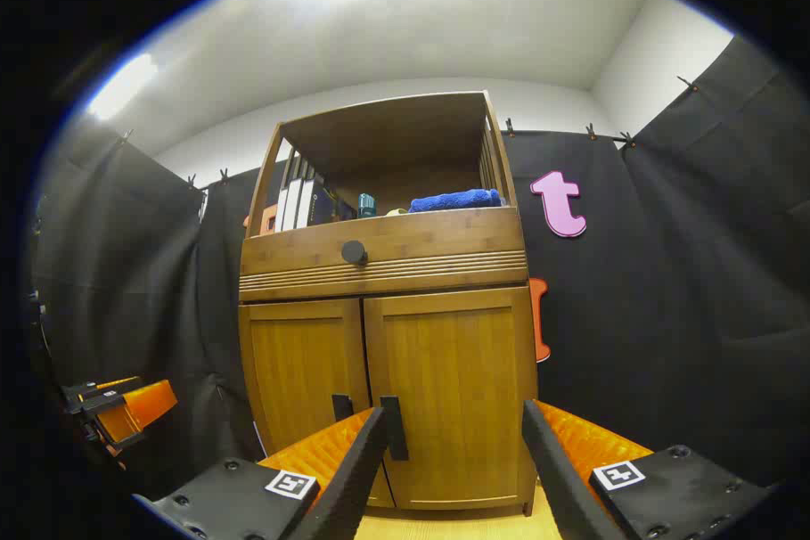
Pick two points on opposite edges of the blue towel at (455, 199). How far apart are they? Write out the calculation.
True size: about 17.7 cm
Edge pixels: (411, 203), (498, 196)
Size in pixels = sqrt((498 - 411)^2 + (203 - 196)^2) = 87 px
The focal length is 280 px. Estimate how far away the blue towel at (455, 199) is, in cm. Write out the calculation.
Distance = focal length * true size / size in pixels = 280 * 17.7 / 87 = 57.0 cm
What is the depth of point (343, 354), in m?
0.473
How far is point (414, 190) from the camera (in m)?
0.960
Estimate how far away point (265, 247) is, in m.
0.499
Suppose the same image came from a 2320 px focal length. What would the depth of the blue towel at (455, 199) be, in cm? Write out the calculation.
Distance = focal length * true size / size in pixels = 2320 * 17.7 / 87 = 472.0 cm
